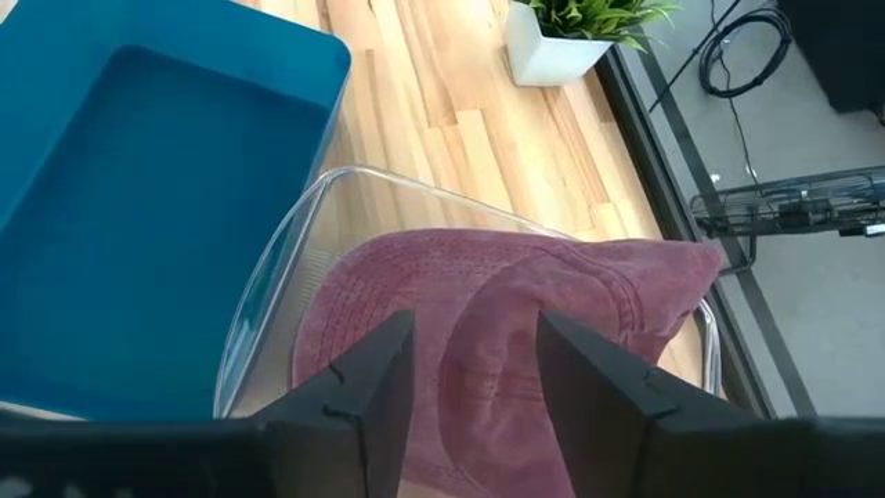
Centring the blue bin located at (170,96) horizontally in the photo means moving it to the right.
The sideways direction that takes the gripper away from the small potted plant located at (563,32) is left.
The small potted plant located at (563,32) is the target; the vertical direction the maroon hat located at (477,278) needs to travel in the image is up.
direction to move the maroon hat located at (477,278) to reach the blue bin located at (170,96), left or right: left
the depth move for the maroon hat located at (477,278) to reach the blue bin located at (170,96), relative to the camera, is farther
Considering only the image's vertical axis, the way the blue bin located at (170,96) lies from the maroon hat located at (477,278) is up.
